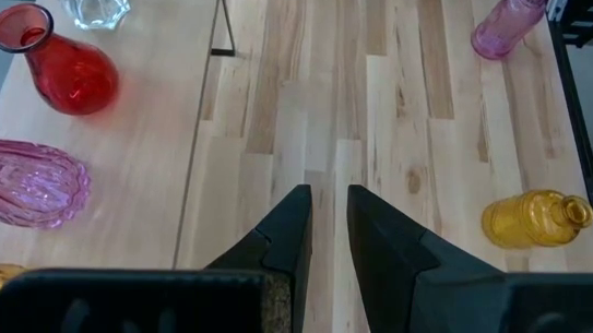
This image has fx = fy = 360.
To help a person at the camera spot the pink vase @ (21, 179), should I tell them it's right or left of the yellow vase @ (541, 217)?
Answer: Left.
Which direction, left or right, is a sideways-moving arm going if it passes over the red vase @ (72, 69) before the yellow vase @ (541, 217)?
Answer: Right.
In normalised coordinates running from -1 at the left edge to +1 at the right edge, is the pink vase @ (21, 179)'s horizontal coordinate positive or negative?
Answer: Negative.
If I tell someone to run a cable straight from the camera to one object, which needs less cable, the yellow vase @ (541, 217) or the pink vase @ (21, 179)?
Answer: The pink vase.
If an editor dragged the two together until they overlapped, respecting occlusion by depth, which of the pink vase @ (21, 179) or the yellow vase @ (541, 217) would get covered?
Answer: The yellow vase.
